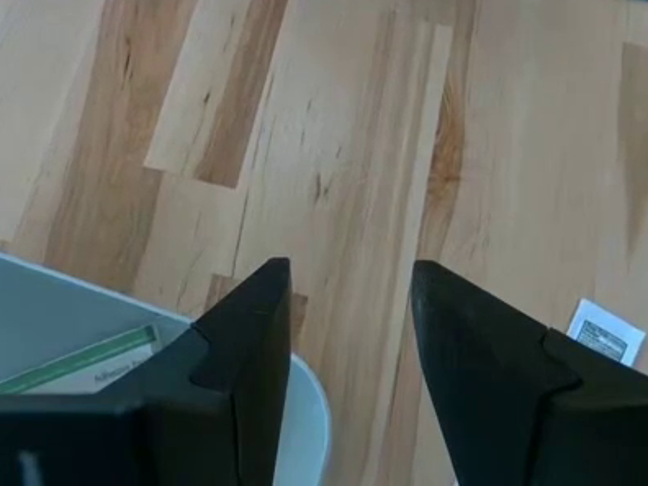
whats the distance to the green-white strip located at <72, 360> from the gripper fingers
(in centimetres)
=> 16.3
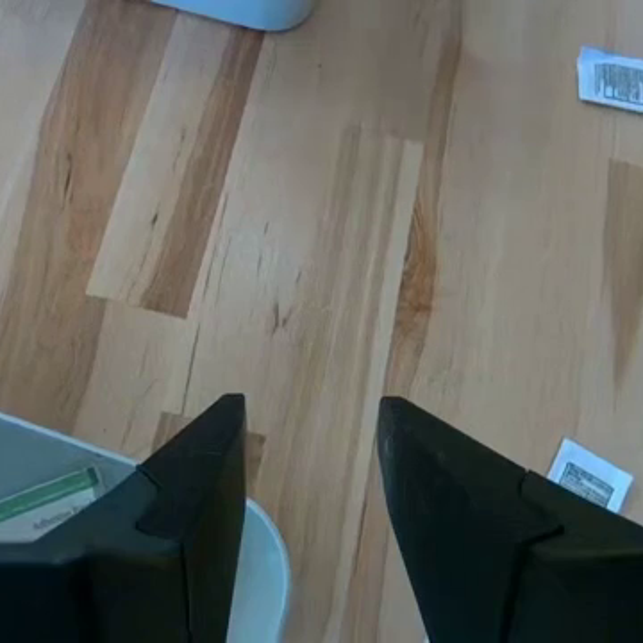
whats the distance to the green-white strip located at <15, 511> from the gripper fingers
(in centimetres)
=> 16.1
